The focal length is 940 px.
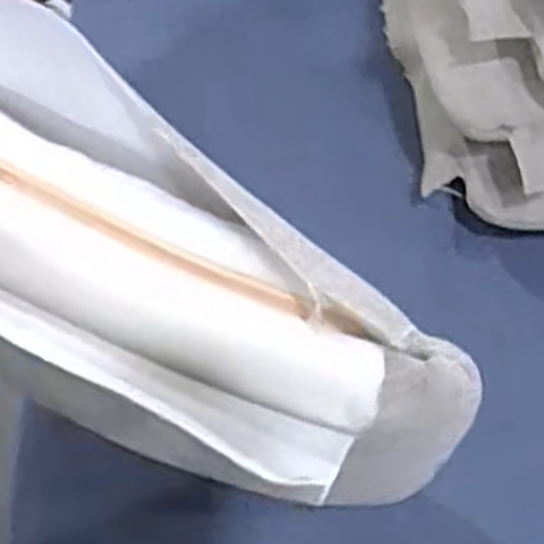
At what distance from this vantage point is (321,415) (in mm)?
430

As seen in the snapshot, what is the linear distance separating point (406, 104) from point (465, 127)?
0.152 meters

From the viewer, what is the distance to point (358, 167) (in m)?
0.696

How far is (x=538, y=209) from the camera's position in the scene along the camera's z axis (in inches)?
22.84

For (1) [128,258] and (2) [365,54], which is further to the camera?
(2) [365,54]

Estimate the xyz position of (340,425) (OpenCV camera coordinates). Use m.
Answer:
(0.031, 0.067, 0.432)

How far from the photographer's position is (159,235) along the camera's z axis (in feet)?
1.390

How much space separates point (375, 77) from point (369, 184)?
91mm

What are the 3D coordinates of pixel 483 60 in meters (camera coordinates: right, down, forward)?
(0.128, -0.128, 0.551)

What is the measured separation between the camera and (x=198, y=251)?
0.422 m

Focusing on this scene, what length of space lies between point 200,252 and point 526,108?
9.10 inches

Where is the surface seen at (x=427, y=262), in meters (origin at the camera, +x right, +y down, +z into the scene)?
(0.107, -0.007, 0.647)

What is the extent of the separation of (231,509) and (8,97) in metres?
0.264

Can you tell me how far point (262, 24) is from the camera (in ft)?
2.504

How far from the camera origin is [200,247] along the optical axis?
16.62 inches

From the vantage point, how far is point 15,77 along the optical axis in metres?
0.458

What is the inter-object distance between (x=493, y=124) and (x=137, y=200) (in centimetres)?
22.6

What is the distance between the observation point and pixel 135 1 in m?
0.793

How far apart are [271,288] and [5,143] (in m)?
0.141
